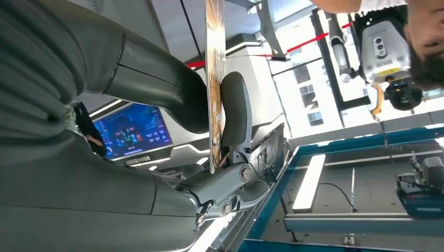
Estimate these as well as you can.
Of the two, the point at (258, 134) and the point at (117, 16), which is closest to the camera? Reply in plain English.
=> For the point at (258, 134) versus the point at (117, 16), closer to the camera is the point at (117, 16).
In the actual world, the point at (390, 88) is how far from the point at (117, 16)? Reply in plain English.
=> The straight-line distance between the point at (390, 88) and the point at (117, 16) is 1.82 m.
I'd like the distance from the camera to the point at (354, 29). Reply in plain English.
=> By my estimate, the point at (354, 29) is 1.64 m from the camera.
I want to know how far the point at (390, 88) is from the camera. Reply in plain English.
=> From the lens, the point at (390, 88) is about 1.60 m away.
If you stretched a string from the point at (354, 29) straight to the point at (258, 134), how long would it be? Reply in plain English.
=> Measured point to point, the point at (354, 29) and the point at (258, 134) are 4.05 m apart.
